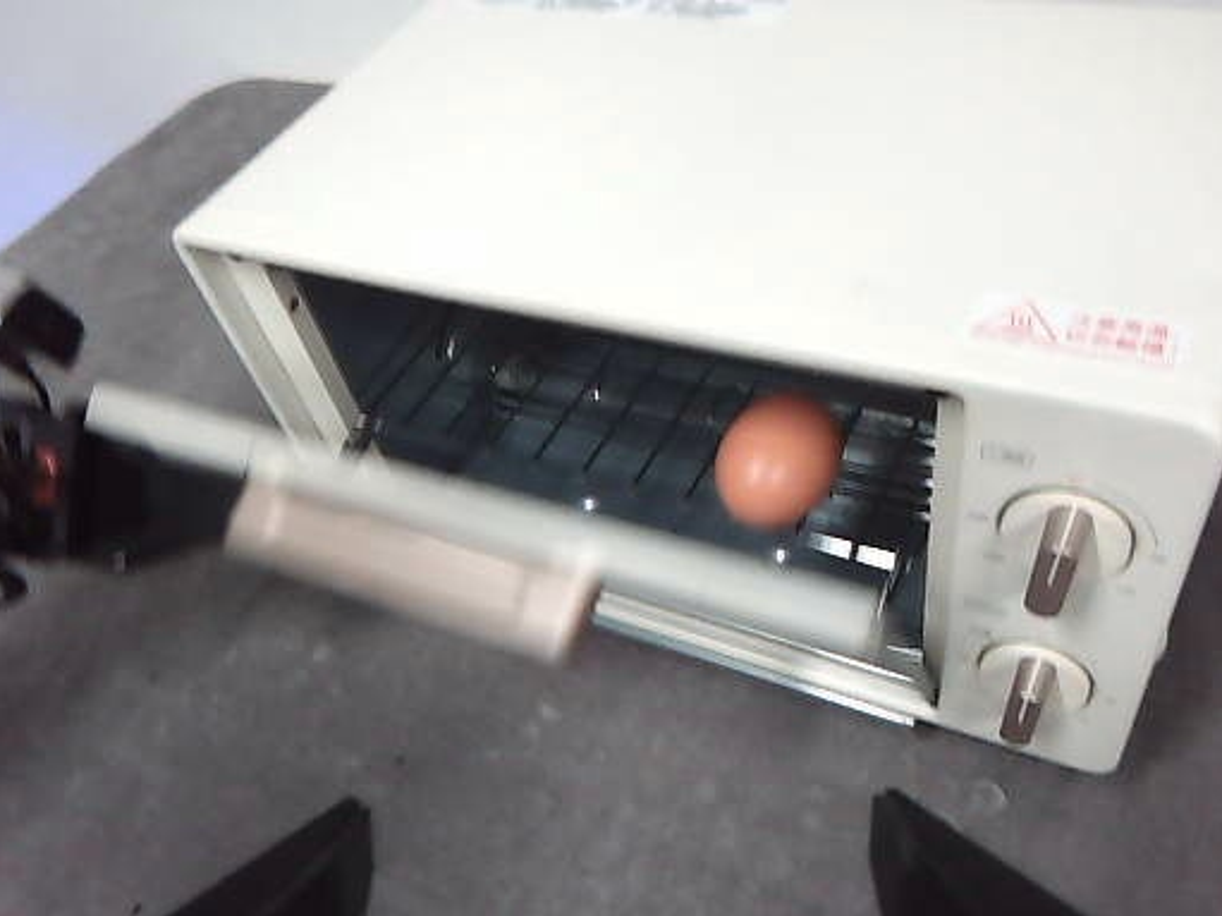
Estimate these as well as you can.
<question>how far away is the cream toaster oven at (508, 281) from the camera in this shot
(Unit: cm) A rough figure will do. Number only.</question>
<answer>34</answer>
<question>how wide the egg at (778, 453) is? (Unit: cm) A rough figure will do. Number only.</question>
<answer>5</answer>
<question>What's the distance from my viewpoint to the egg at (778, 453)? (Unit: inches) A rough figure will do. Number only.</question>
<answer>15</answer>
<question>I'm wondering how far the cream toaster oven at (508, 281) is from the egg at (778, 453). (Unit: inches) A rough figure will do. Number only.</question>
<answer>4</answer>
